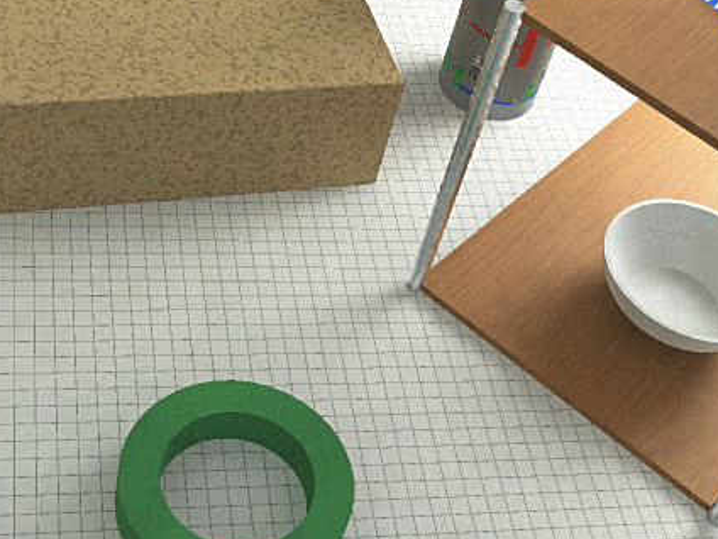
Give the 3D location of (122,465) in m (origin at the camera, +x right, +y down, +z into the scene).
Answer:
(-0.113, 0.094, 0.636)

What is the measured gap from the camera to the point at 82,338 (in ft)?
2.33

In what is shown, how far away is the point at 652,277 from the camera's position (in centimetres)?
81.4

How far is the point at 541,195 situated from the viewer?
84.8cm

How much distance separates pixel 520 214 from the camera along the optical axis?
833 mm

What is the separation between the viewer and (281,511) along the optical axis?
66.6cm

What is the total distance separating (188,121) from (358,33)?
0.12 metres

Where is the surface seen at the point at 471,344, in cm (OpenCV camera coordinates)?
(6.4, 4.3, 76.2)

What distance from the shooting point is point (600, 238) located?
2.735 ft

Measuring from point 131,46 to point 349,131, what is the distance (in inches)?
5.42

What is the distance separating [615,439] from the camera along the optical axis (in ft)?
2.42

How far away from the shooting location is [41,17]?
29.25 inches

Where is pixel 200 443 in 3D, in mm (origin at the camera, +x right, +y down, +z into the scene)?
(-81, 89, 682)

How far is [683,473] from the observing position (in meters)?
0.72
